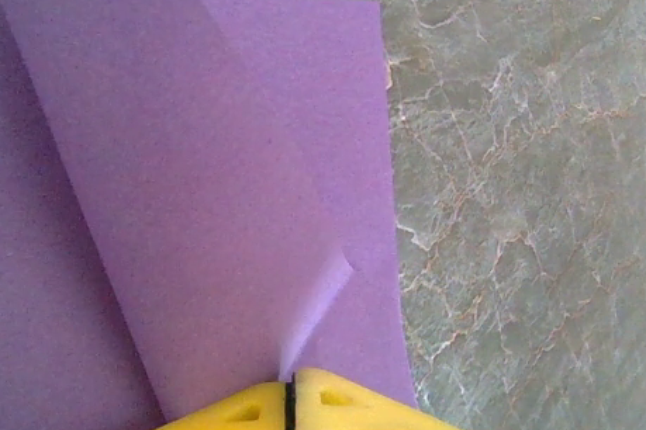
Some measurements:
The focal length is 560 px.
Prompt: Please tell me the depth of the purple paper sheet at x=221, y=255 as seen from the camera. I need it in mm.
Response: roughly 85 mm

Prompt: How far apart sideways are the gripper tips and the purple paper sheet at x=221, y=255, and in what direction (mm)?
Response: 12 mm left

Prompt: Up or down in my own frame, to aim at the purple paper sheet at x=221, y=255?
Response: up

